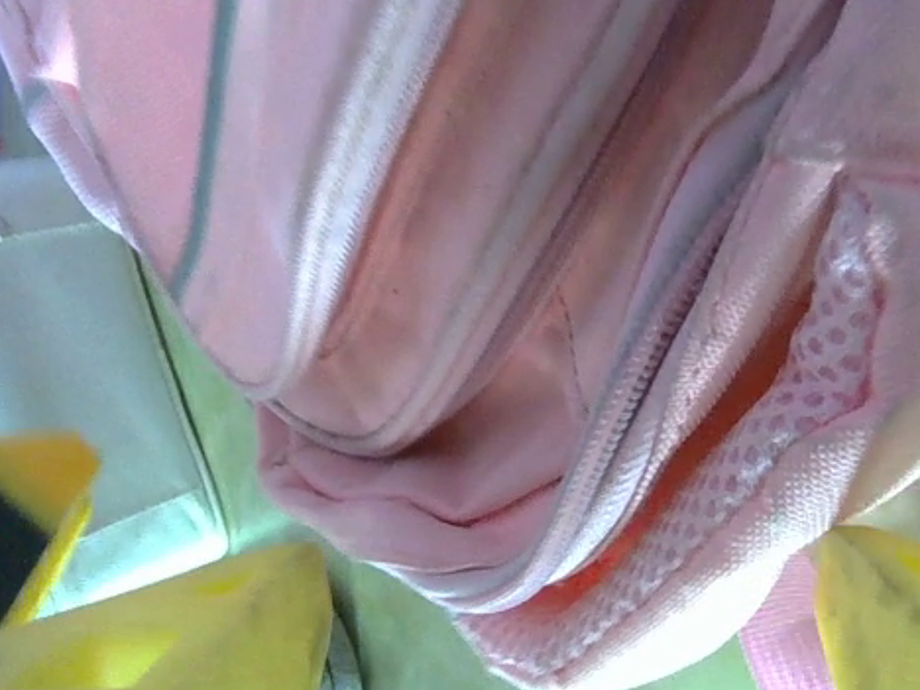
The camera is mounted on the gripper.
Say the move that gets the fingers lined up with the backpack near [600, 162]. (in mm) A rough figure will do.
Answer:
5mm right; 36mm up
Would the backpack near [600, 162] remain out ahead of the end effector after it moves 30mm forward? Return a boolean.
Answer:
True
